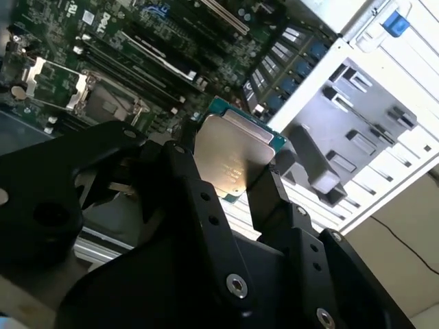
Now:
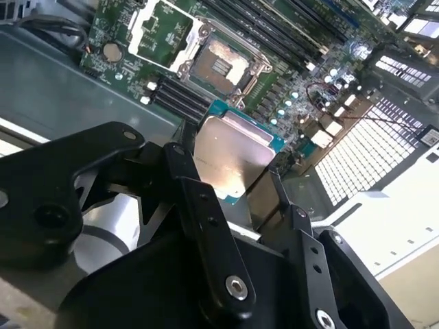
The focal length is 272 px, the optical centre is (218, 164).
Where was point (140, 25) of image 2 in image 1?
[32, 77]
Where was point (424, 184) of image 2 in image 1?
[299, 202]
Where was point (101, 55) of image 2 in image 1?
[10, 94]
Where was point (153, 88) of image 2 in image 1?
[53, 122]
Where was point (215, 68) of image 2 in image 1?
[104, 107]
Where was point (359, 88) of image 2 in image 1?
hidden
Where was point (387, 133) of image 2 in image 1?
hidden
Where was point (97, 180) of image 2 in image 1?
on the gripper
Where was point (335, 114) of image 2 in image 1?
hidden
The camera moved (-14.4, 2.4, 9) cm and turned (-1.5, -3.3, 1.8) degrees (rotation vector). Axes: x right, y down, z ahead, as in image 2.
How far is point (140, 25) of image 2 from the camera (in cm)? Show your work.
In image 1: (32, 77)
Lens distortion: small
Corrected for the turn = (32, 77) rotated by (1.5, 3.3, -1.8) degrees = (50, 78)
Disparity in x = 50 - 140 = -90 px
Pixels from centre = 50 - 218 = -168 px
Depth = (focal length * move right - pixels from centre * move ahead) / disparity = (272 * (-14.4) - (-168) * 9) / (-90) = (-3916.8 - (-1512)) / (-90) = -2404.8 / (-90) = 26.7 cm
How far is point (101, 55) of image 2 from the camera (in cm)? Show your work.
In image 1: (10, 94)
Lens distortion: small
Corrected for the turn = (10, 94) rotated by (1.5, 3.3, -1.8) degrees = (30, 96)
Disparity in x = 30 - 101 = -71 px
Pixels from centre = 30 - 218 = -188 px
Depth = (focal length * move right - pixels from centre * move ahead) / disparity = (272 * (-14.4) - (-188) * 9) / (-71) = (-3916.8 - (-1692)) / (-71) = -2224.8 / (-71) = 31.3 cm
